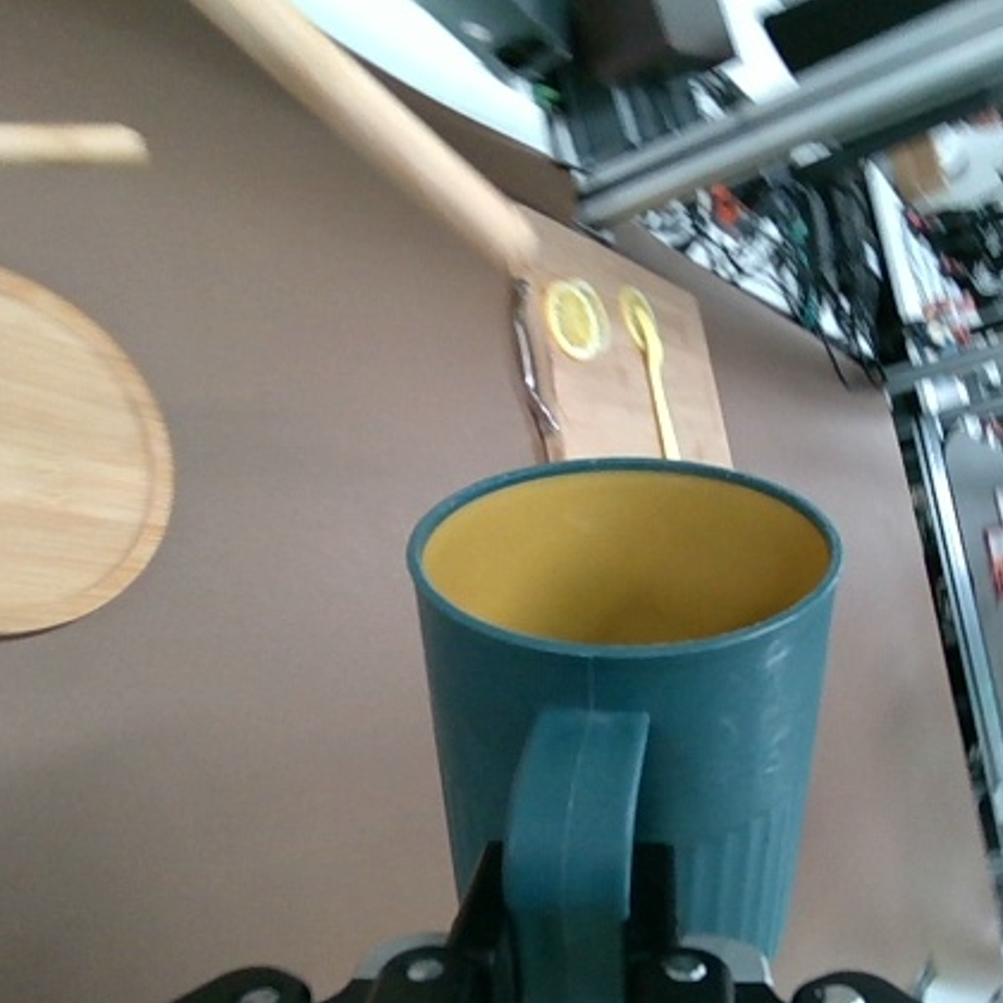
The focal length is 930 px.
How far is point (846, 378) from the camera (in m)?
1.514
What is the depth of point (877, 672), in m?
1.330
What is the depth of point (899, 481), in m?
1.702
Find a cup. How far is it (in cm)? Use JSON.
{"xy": [629, 612], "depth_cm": 20.8}
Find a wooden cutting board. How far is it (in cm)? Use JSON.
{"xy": [17, 469], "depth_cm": 33.2}
